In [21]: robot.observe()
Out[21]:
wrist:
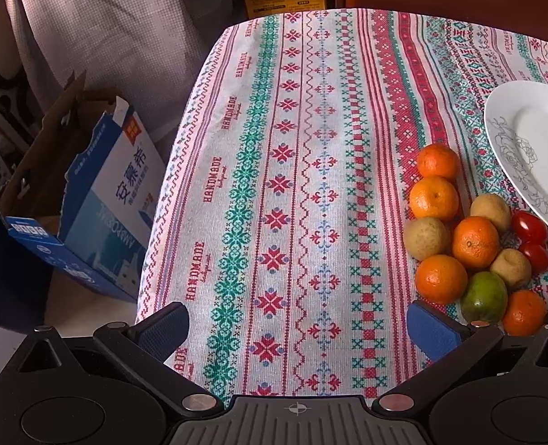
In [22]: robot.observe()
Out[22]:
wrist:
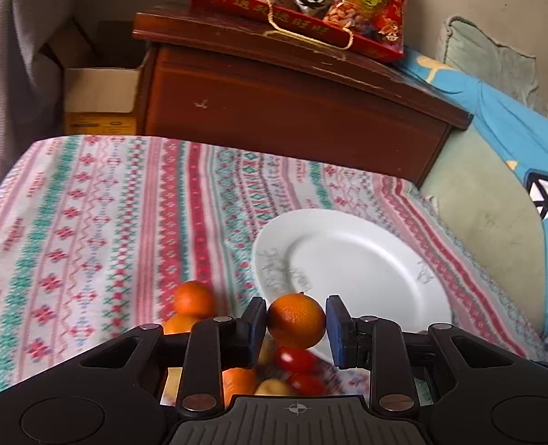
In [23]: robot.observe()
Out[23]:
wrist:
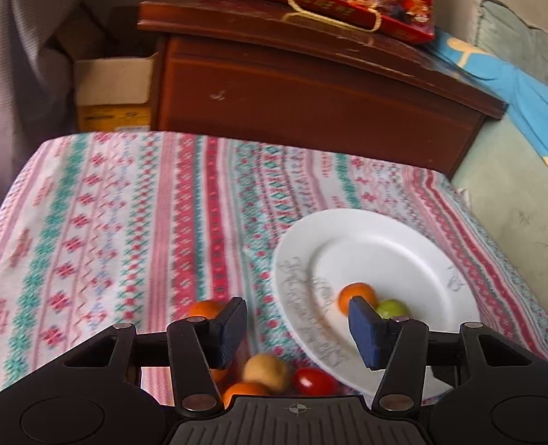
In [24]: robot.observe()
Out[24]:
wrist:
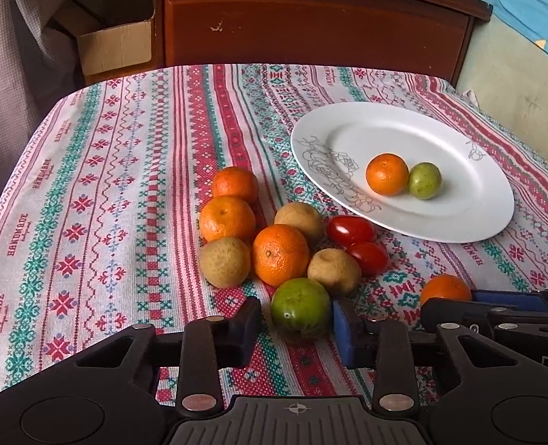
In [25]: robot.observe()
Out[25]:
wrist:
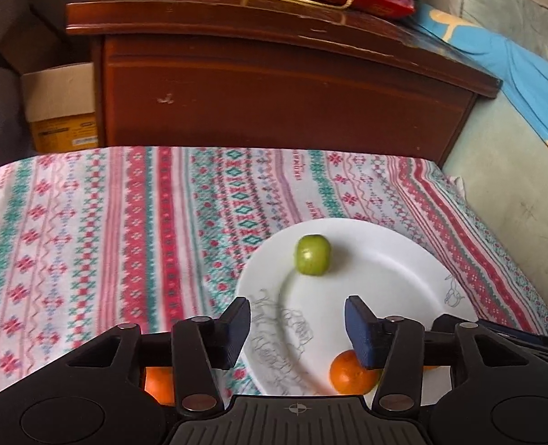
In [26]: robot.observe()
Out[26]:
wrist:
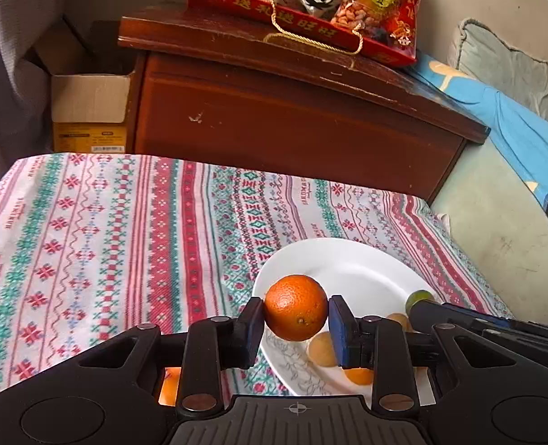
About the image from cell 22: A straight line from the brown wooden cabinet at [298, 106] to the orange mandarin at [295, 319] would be 324 mm long.
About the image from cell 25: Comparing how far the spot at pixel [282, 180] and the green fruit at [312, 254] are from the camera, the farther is the spot at pixel [282, 180].
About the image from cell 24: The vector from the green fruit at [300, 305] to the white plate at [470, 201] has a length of 187 mm.
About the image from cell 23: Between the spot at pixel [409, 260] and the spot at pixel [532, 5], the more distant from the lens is the spot at pixel [532, 5].
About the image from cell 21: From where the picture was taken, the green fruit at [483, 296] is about 157 mm away.
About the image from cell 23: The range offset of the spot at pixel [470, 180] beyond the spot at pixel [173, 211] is 160 mm.
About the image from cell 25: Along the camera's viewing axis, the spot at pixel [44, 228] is 243 mm out.
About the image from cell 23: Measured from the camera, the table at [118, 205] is 290 mm away.
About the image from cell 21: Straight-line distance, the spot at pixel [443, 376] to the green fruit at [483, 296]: 119 mm.
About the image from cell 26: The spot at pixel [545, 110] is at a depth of 712 mm.
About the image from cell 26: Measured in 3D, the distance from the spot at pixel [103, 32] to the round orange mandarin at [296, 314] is 726 mm.
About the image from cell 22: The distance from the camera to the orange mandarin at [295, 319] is 141 mm.
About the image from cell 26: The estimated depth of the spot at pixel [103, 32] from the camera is 569 mm.
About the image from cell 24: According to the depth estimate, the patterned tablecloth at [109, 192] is 230 mm from the camera.
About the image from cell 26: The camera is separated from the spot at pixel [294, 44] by 348 mm.
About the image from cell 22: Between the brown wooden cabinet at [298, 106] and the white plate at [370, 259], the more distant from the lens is the brown wooden cabinet.
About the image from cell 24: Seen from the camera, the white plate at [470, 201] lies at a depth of 245 mm.
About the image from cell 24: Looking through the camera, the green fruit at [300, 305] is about 149 mm away.
